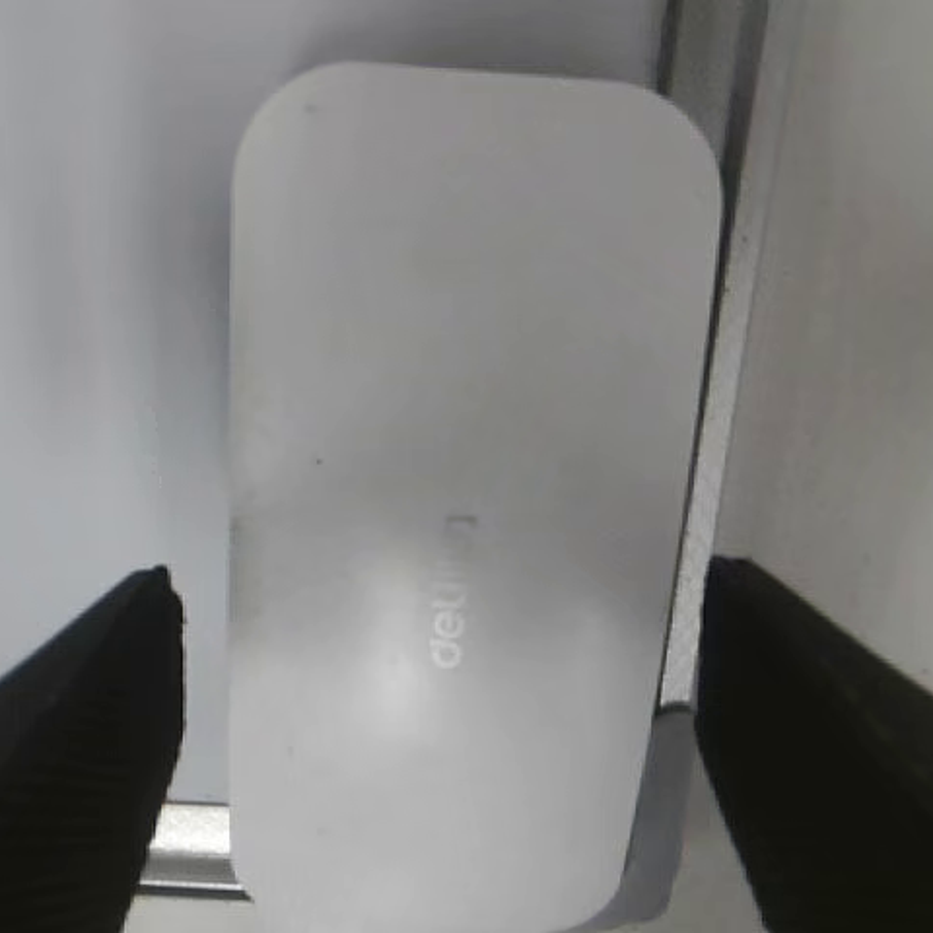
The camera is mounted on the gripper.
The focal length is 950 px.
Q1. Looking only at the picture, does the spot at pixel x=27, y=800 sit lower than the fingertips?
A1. Yes.

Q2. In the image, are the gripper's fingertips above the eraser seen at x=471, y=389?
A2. No.

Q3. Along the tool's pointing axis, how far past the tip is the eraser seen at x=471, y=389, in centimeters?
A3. The eraser seen at x=471, y=389: 1.5 centimeters.

